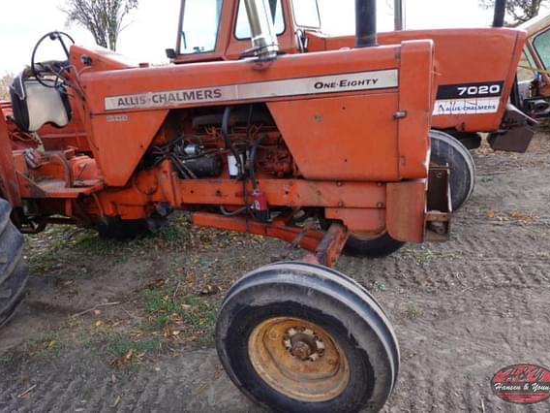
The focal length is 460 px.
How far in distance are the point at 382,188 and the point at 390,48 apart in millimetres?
706

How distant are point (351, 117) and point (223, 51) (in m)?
1.83

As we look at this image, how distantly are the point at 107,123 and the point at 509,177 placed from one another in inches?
200

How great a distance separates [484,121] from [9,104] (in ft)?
16.0

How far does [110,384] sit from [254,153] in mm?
1494

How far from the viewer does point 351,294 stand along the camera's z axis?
2062mm

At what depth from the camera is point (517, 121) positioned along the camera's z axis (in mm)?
5262

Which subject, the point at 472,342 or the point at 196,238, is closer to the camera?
the point at 472,342

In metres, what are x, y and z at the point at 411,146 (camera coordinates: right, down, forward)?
(0.67, -0.29, 2.30)

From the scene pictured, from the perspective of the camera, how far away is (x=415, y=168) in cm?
234

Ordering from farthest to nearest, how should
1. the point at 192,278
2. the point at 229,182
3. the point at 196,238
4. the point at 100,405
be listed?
1. the point at 196,238
2. the point at 192,278
3. the point at 229,182
4. the point at 100,405

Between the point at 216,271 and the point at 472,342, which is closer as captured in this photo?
the point at 472,342

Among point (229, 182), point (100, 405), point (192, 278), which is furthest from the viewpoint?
point (192, 278)

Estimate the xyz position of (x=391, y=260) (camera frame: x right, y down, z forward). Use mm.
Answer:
(957, 442, 3835)

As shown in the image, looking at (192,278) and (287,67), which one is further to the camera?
(192,278)

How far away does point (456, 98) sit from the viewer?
511cm

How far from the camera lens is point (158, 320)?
307 centimetres

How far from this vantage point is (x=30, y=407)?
2360 mm

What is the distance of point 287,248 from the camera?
4146 mm

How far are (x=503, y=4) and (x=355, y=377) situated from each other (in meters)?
4.30

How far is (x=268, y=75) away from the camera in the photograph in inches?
95.3

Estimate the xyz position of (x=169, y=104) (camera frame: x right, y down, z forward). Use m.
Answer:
(-0.60, -0.59, 2.65)

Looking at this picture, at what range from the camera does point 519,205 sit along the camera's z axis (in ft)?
16.1
